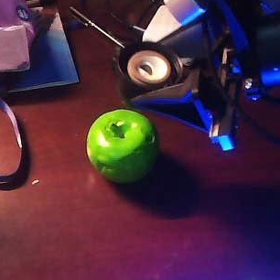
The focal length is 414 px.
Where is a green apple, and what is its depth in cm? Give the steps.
Pixel: (122, 145)
Edge pixels: (87, 137), (157, 154)
Span in pixels = √((157 - 87)² + (154 - 137)²) = 72 px
True span ≈ 7.8 cm
Depth = focal length × true span / span in pixels = 414 × 7.8 / 72 = 44.8 cm
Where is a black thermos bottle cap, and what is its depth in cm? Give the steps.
Pixel: (147, 67)
Edge pixels: (118, 77), (179, 58)
Span in pixels = √((179 - 118)² + (77 - 58)²) = 64 px
True span ≈ 6.2 cm
Depth = focal length × true span / span in pixels = 414 × 6.2 / 64 = 40.1 cm
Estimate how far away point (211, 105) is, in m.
0.323
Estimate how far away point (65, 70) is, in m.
0.575
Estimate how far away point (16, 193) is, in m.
0.473
